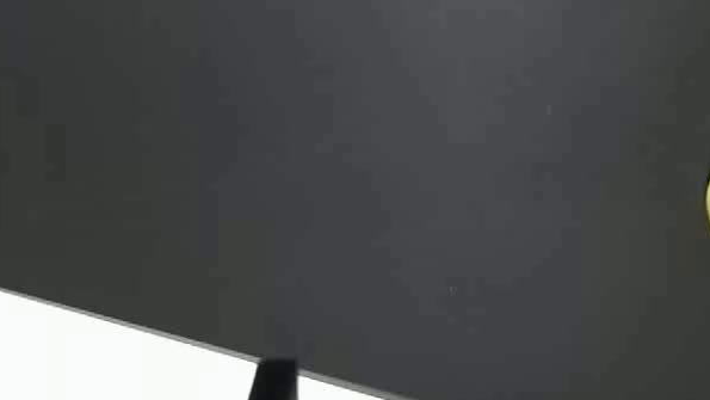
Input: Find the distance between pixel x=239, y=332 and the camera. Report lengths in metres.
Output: 0.791 m.
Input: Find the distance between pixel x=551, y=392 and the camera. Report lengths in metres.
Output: 0.771 m.
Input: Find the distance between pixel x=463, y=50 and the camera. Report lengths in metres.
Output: 0.632 m.
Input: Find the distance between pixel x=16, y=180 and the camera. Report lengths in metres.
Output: 0.746 m.
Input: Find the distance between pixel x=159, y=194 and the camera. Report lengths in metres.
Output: 0.730 m.
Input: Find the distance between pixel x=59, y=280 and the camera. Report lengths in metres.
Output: 0.794 m.
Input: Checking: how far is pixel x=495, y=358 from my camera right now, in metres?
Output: 0.760 m.
